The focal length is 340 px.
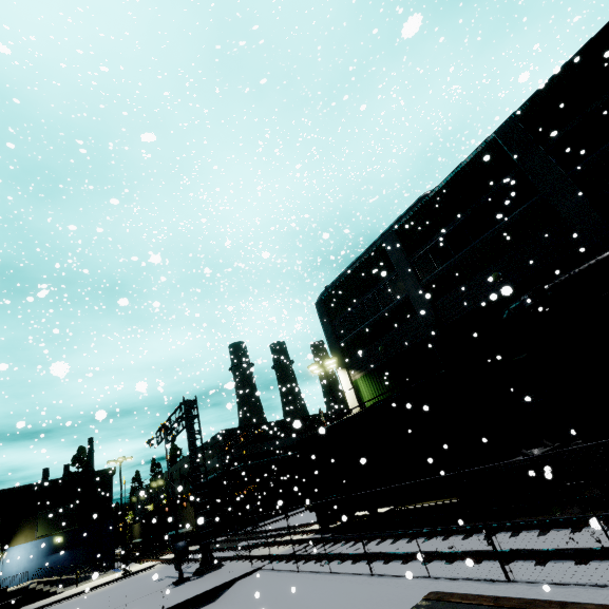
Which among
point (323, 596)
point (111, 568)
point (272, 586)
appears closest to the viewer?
point (323, 596)

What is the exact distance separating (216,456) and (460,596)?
146ft

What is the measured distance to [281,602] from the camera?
9.99 metres

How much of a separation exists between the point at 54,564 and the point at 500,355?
48.3 m

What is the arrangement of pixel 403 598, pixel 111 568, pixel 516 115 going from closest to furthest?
1. pixel 403 598
2. pixel 516 115
3. pixel 111 568

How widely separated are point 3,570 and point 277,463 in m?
29.4

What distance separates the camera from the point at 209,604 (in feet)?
43.2

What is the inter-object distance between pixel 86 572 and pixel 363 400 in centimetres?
3874

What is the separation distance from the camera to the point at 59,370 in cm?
292

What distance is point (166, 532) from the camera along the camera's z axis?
44.4 metres

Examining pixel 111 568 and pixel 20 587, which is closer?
pixel 20 587

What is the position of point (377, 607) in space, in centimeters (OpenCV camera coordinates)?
(169, 707, 778)

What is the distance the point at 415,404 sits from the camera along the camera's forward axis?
45.7 feet

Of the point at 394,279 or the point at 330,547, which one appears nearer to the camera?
the point at 330,547

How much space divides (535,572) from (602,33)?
19073 mm

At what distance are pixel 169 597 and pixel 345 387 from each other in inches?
586

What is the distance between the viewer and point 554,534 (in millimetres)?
8374

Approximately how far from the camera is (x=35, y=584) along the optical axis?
30.3 metres

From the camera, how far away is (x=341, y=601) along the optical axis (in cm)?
866

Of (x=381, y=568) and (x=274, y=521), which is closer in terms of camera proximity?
(x=381, y=568)

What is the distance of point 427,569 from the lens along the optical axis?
8169 millimetres

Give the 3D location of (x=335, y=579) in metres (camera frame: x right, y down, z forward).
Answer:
(0.94, 8.53, 10.31)

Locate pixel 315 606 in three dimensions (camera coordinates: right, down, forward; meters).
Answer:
(0.28, 8.08, 8.89)
